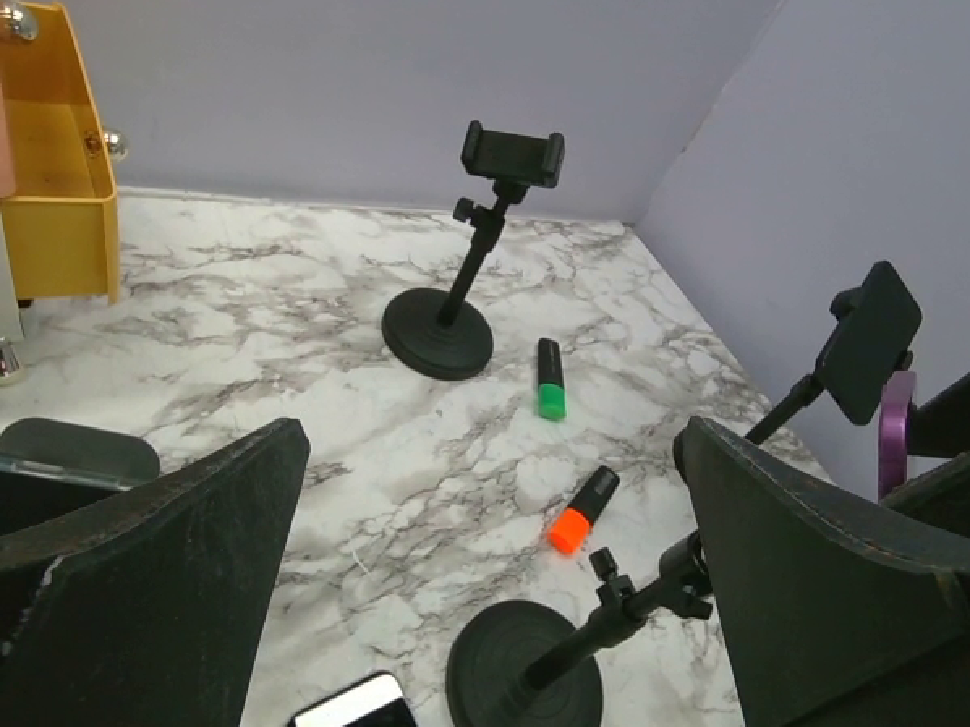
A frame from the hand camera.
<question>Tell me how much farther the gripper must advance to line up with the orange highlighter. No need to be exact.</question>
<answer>roughly 6 inches</answer>
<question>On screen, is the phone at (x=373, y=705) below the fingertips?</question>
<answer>yes</answer>
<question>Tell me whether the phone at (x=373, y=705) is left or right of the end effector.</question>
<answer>left</answer>
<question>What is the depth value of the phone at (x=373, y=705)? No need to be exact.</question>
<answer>roughly 15 inches</answer>
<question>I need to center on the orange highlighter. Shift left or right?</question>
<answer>right</answer>
